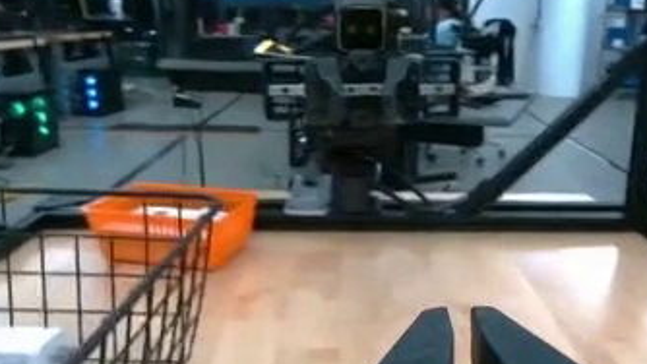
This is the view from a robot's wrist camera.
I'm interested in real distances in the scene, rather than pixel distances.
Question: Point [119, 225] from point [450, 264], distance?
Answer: about 331 mm

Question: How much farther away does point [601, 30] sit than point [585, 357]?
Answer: about 4144 mm

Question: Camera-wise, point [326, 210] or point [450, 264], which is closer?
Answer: point [450, 264]

